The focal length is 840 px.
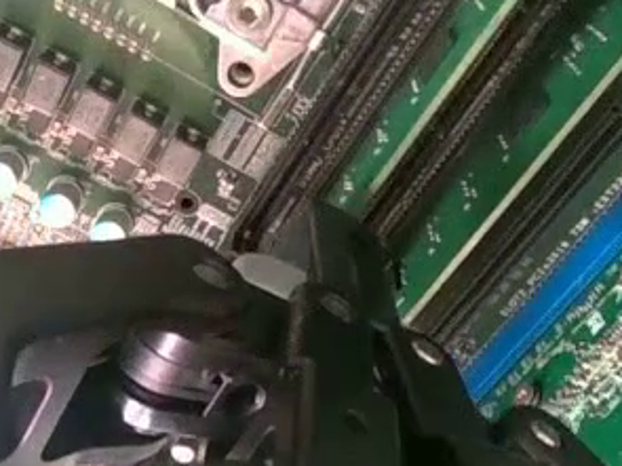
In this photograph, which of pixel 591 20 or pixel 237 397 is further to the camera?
pixel 591 20

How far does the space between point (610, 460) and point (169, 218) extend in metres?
0.10

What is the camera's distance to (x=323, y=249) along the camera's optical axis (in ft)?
0.48

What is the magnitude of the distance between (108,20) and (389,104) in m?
0.06

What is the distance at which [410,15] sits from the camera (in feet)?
0.55

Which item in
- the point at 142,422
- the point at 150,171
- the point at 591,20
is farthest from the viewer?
the point at 150,171

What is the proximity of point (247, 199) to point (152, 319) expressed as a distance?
82 mm

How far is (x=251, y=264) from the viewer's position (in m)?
0.14

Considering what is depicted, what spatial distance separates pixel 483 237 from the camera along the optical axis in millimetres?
187

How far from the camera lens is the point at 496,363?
197 millimetres

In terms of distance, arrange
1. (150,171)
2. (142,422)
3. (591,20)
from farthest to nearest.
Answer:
(150,171) → (591,20) → (142,422)

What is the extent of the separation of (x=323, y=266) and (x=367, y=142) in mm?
46

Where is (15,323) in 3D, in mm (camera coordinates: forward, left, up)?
(88, 32, -10)

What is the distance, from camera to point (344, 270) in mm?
142

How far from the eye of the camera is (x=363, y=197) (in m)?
0.18

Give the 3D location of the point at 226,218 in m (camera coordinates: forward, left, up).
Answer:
(0.189, 0.019, 0.003)

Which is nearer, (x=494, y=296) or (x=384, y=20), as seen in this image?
(x=384, y=20)

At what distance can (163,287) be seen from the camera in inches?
4.36

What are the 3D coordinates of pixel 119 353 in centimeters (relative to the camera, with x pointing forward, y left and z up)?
(11.0, 2.6, -1.6)

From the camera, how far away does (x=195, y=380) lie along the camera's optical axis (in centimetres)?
11.2

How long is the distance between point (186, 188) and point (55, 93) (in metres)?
0.03

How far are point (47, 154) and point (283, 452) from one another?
0.12 metres
